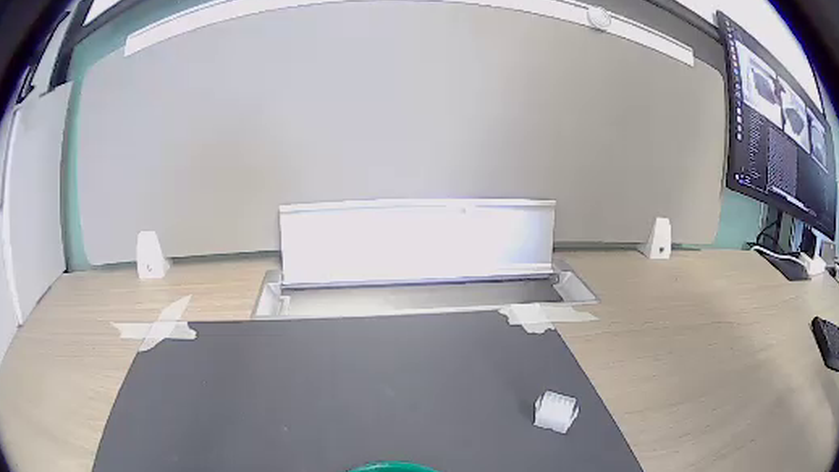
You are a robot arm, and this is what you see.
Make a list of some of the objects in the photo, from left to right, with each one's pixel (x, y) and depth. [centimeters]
white plastic block: [152, 264], 48.2 cm
white masking tape: [168, 324], 39.0 cm
white masking tape: [532, 317], 42.4 cm
white plastic block: [555, 411], 28.8 cm
white plastic block: [657, 246], 56.2 cm

